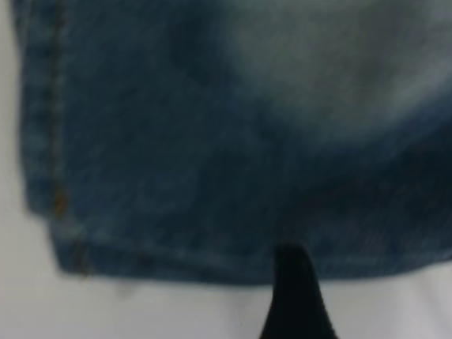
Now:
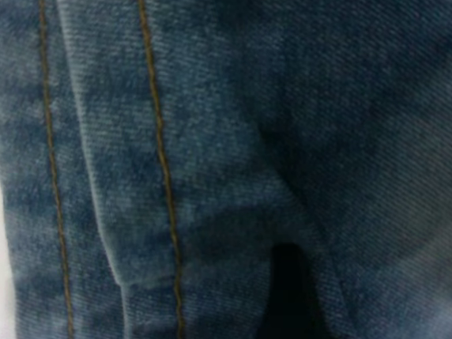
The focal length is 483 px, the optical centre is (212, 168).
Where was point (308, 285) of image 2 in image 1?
on the gripper
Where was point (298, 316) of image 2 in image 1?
on the gripper
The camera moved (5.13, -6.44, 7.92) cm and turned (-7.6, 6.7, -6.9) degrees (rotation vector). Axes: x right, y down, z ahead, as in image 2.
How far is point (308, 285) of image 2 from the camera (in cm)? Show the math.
In image 1: it moves with the camera, so can't triangulate
Estimated depth ≈ 10.4 cm
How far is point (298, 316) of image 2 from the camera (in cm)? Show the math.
In image 1: it moves with the camera, so can't triangulate
Estimated depth ≈ 9.2 cm
